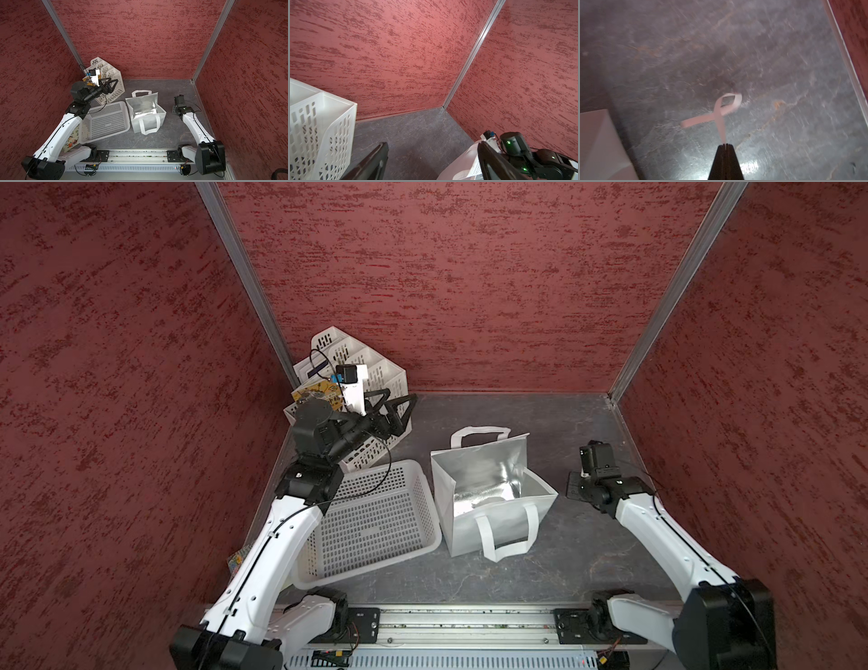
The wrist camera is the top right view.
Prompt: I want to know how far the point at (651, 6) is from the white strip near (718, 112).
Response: roughly 22.2 centimeters

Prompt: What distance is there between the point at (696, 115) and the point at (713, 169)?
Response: roughly 14.0 centimeters

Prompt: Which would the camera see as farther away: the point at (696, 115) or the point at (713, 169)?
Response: the point at (696, 115)

